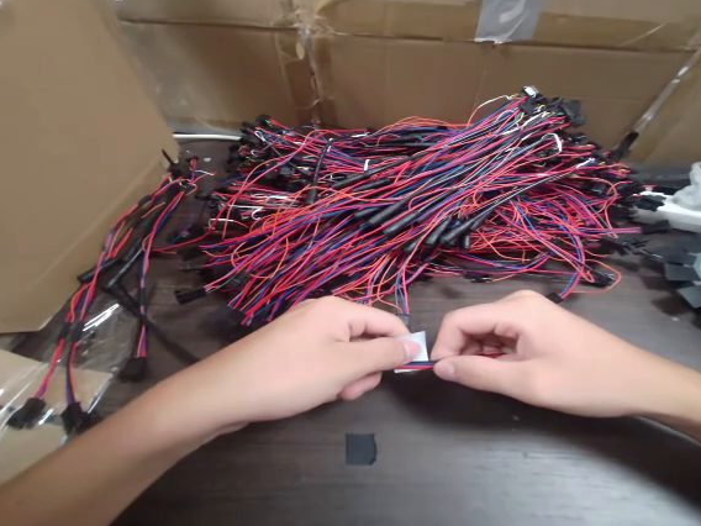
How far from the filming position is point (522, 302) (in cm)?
19.9

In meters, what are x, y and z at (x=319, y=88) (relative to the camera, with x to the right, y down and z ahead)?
(-0.033, -0.260, 0.419)

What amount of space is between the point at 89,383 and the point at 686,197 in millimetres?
538

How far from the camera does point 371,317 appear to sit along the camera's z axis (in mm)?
218

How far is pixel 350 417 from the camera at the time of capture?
0.809 feet

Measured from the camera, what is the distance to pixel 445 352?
0.22m

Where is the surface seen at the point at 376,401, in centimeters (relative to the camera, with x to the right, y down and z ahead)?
(1.8, 11.5, 25.2)

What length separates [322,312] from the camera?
0.20m

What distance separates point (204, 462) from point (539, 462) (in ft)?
0.62

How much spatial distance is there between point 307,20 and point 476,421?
1.499 ft

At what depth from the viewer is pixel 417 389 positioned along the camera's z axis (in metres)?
0.26

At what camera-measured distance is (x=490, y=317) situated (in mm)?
201

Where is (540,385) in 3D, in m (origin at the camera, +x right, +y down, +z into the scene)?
(0.087, 0.074, 0.177)

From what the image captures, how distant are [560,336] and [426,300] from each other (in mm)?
135

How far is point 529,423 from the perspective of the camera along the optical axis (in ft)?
0.79

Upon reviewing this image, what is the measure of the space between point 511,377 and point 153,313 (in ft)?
0.87

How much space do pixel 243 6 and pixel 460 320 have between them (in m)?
0.42

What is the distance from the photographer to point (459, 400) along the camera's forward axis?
0.821 ft
